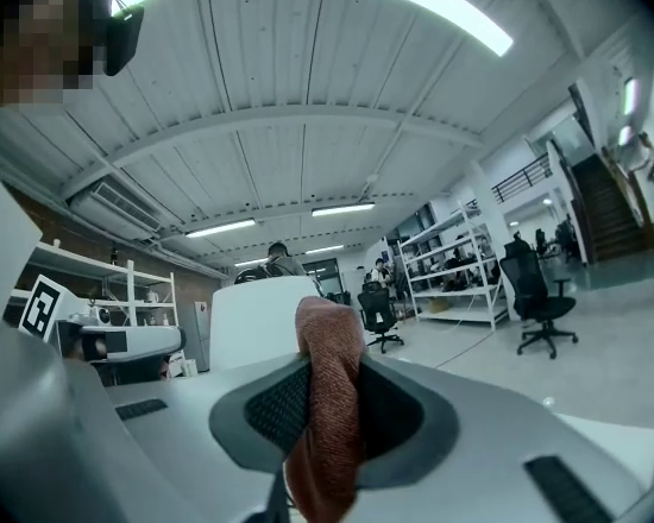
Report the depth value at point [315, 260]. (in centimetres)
468
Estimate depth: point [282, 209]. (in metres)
3.32
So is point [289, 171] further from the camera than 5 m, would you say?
no
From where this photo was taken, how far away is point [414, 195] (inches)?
148
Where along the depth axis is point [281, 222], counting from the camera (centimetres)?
399
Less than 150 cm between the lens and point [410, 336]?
no
